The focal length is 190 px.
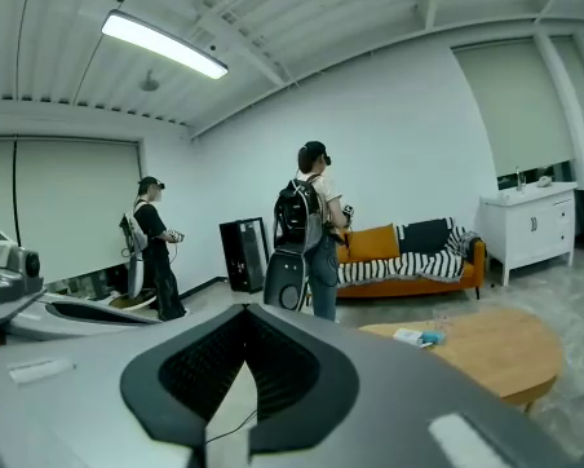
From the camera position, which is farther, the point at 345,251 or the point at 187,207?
the point at 187,207

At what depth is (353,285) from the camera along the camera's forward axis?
1.824m

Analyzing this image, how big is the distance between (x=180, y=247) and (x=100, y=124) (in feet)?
6.949

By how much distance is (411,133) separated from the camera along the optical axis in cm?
189.9

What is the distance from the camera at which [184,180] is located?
279.4cm

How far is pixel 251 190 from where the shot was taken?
2.784m

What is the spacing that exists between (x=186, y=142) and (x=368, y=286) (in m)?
3.383

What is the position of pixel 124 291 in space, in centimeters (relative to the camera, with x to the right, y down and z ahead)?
(-209.2, 81.5, 193.0)

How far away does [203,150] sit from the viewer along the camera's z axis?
2.975 metres

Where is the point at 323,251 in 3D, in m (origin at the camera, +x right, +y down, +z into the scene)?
(0.196, 0.108, 1.239)

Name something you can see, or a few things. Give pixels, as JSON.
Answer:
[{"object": "packet", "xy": [416, 336]}]

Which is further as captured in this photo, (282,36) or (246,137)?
(246,137)

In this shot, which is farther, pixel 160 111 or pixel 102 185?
pixel 160 111

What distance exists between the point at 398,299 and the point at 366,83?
7.718 ft

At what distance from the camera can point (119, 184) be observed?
1968mm

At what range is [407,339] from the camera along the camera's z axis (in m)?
0.795

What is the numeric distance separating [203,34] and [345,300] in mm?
3014

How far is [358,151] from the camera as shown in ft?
7.079
